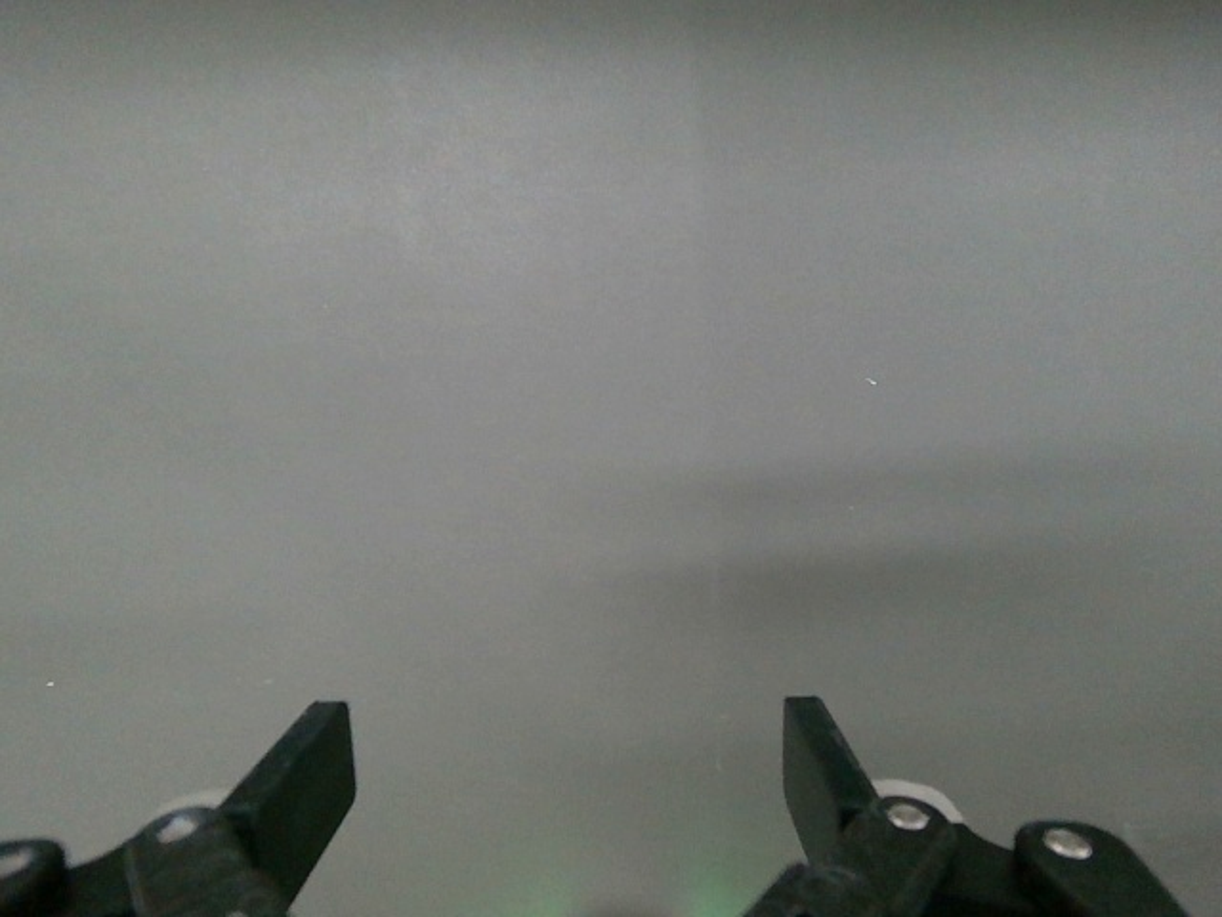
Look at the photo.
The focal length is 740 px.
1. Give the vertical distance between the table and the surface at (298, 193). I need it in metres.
about 0.000 m
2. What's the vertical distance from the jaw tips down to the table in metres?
about 0.415 m
